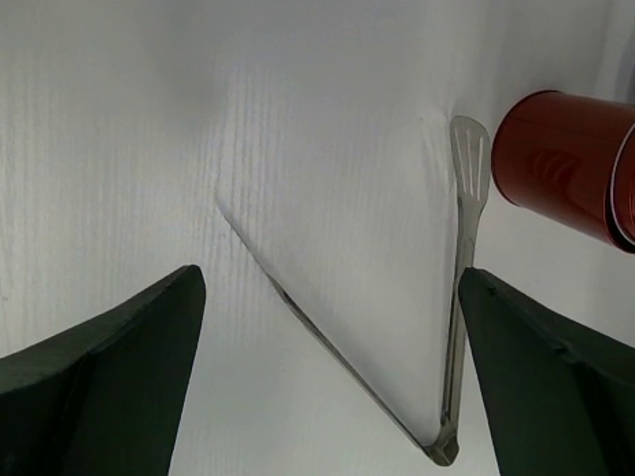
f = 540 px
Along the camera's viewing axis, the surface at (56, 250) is 29.0 cm out.
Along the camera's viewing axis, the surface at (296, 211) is 32.9 cm out.
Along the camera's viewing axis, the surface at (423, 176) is 35.1 cm out.
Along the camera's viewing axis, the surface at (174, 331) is 12.4 cm out.
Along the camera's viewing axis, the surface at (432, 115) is 33.8 cm out.
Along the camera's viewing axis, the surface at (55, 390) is 7.4 cm out.
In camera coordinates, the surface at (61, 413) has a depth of 7.6 cm.
